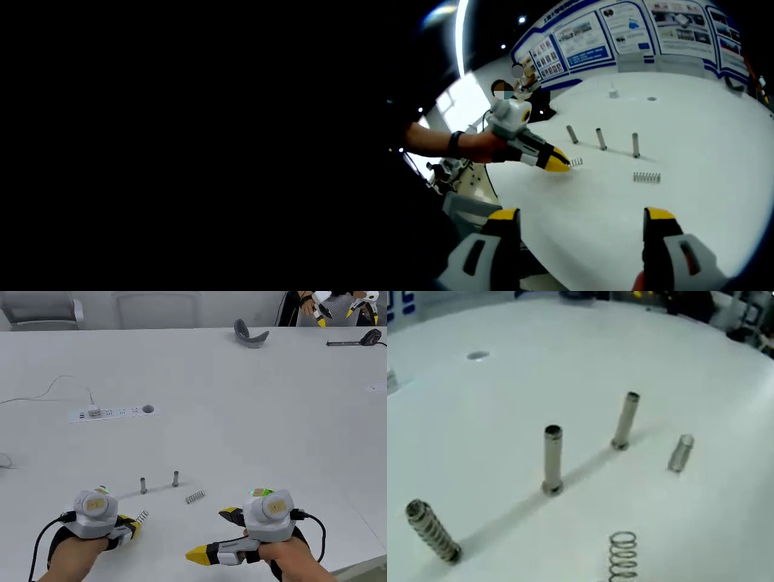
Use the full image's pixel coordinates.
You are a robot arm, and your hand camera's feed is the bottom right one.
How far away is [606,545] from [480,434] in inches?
6.30

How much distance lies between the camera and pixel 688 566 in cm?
13.9

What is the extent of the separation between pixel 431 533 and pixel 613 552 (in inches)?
4.59

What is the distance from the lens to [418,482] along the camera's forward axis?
0.173 meters

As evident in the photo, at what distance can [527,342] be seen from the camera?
450 millimetres

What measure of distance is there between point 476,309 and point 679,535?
3.210 feet

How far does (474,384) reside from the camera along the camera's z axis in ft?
0.988

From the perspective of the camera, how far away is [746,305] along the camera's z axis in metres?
2.191

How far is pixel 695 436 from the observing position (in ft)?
0.867

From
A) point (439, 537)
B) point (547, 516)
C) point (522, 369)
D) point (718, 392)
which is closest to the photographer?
point (439, 537)

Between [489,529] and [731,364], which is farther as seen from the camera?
[731,364]

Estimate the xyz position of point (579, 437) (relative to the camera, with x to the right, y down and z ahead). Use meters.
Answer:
(-0.001, 0.001, 0.236)

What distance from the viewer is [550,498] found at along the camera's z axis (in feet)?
0.581

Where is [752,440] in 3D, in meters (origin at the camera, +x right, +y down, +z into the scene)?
(0.246, -0.002, 0.280)

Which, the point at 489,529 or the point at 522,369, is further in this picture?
the point at 522,369

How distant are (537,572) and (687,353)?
2.005 feet

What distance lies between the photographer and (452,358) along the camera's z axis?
0.378 m
